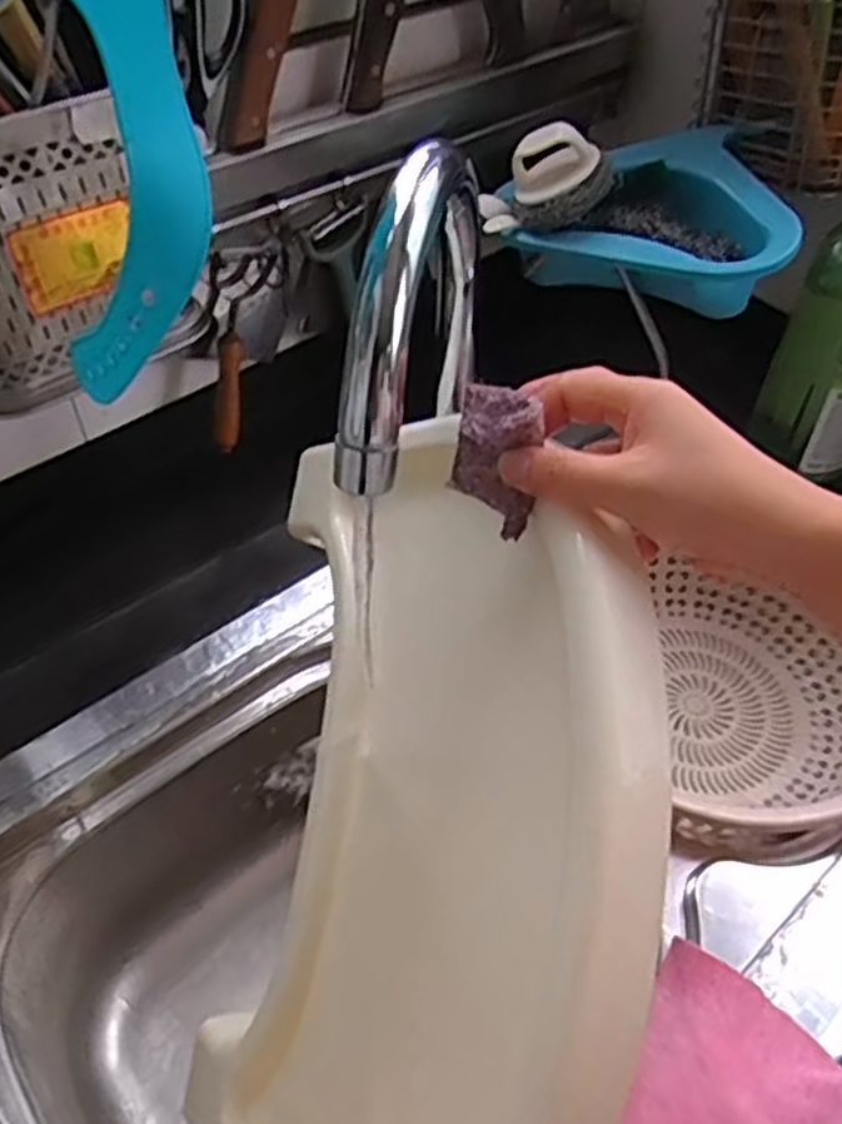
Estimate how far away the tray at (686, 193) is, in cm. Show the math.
Opposite edges: (532, 283), (733, 128)
Physical size ≈ 19.9 cm
Size in pixels = √((733 - 532)² + (283 - 128)²) = 254 px
Focal length ≈ 900 px
Depth = focal length · physical size / size in pixels = 900 · 19.9 / 254 = 70.5 cm
